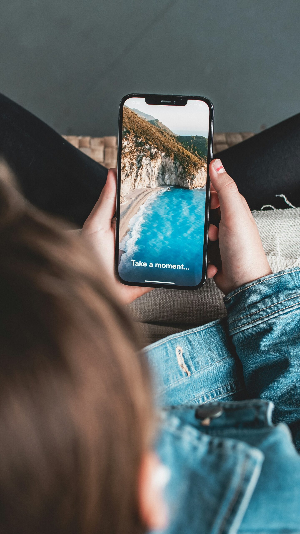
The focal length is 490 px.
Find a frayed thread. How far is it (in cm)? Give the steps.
Location: (284, 199)
Edge pixels: (261, 206), (291, 202)
Size in the image = √((291 - 261)² + (206 - 202)²) = 30 px
Actual size ≈ 2.9 cm
Distance from the camera = focal length · actual size / size in the image = 490 · 2.9 / 30 = 47.4 cm
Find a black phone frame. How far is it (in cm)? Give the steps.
Location: (208, 192)
Edge pixels: (159, 287), (167, 94)
Size in the image = √((167 - 159)² + (287 - 94)²) = 193 px
Actual size ≈ 14.2 cm
Distance from the camera = focal length · actual size / size in the image = 490 · 14.2 / 193 = 36.1 cm
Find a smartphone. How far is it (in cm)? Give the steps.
Location: (163, 189)
Edge pixels: (159, 285), (166, 95)
Size in the image = √((166 - 159)² + (285 - 95)²) = 190 px
Actual size ≈ 14.6 cm
Distance from the camera = focal length · actual size / size in the image = 490 · 14.6 / 190 = 37.7 cm
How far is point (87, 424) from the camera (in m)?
0.186
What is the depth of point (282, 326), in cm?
33.3
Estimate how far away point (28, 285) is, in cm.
18.8
